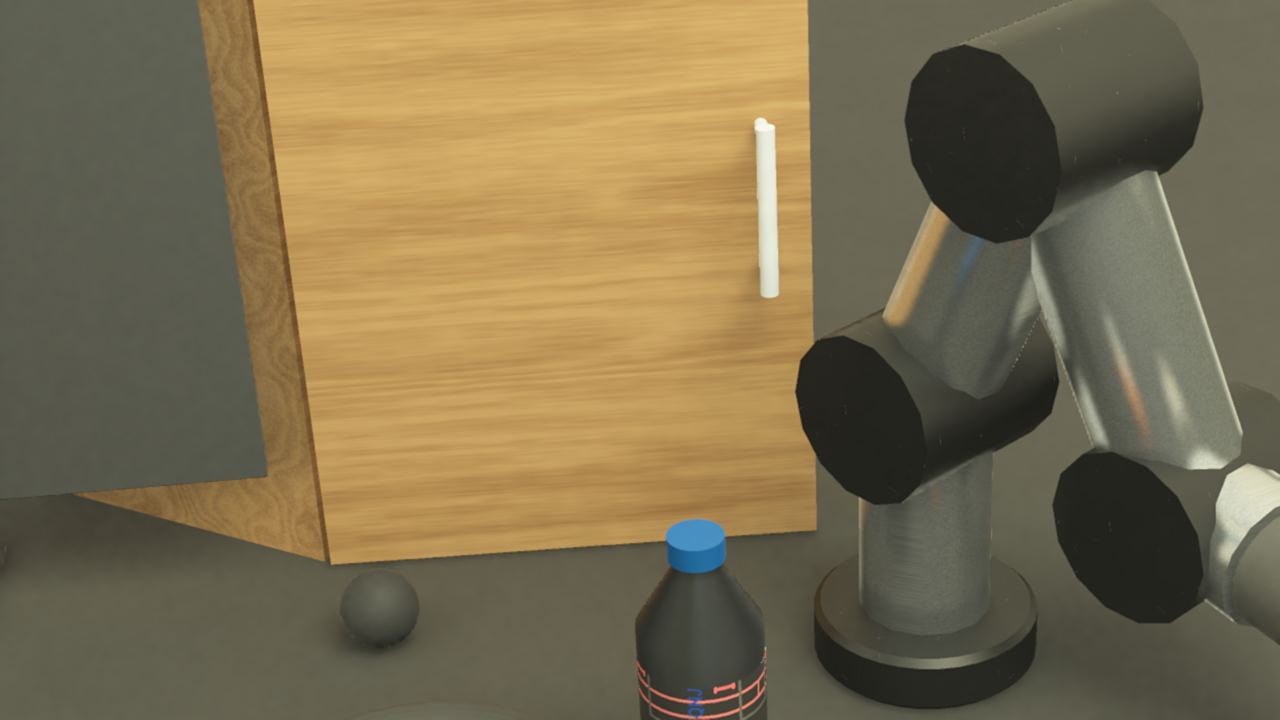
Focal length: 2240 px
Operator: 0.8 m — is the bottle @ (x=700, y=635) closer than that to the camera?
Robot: No
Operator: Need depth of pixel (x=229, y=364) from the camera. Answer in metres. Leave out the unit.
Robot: 1.36
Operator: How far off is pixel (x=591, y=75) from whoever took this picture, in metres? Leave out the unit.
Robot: 1.30
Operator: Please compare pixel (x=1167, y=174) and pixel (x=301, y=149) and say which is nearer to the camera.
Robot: pixel (x=301, y=149)
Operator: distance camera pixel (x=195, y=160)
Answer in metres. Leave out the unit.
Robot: 1.30
